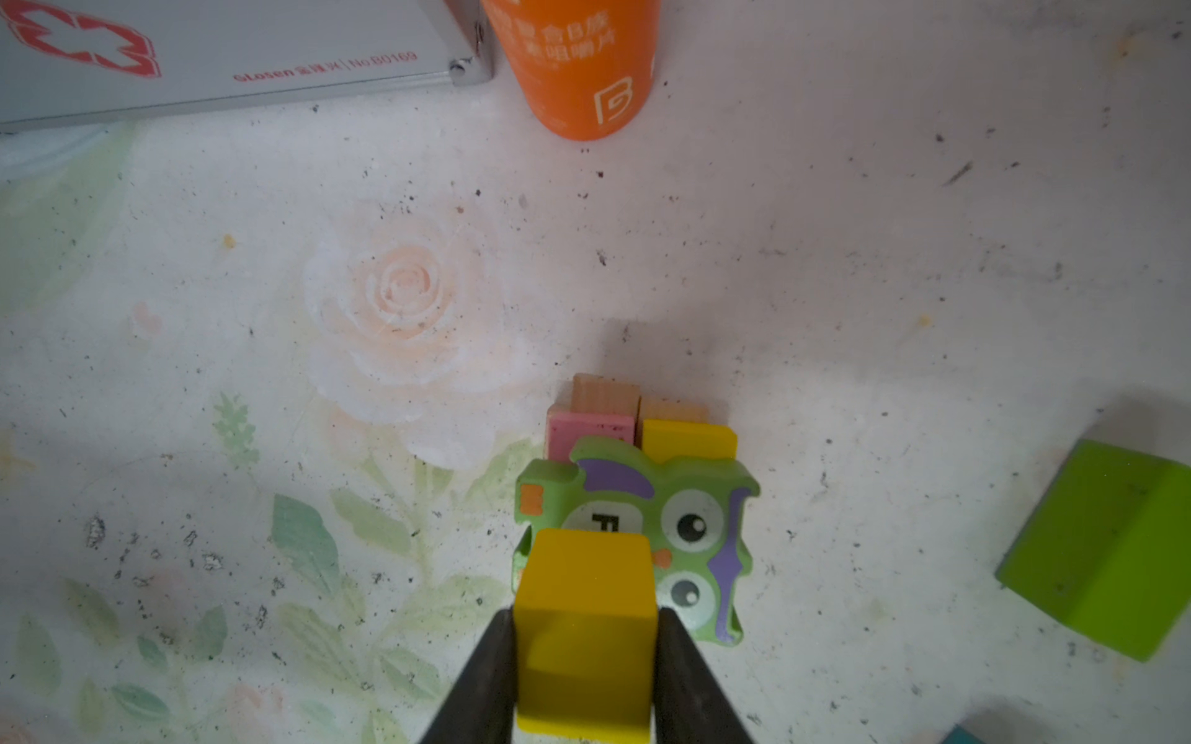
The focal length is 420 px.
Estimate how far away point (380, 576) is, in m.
0.204
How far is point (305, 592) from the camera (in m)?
0.211
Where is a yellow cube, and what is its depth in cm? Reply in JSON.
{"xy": [667, 438], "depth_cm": 13.6}
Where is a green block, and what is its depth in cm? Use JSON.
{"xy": [1056, 569], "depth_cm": 15.0}
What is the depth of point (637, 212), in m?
0.168
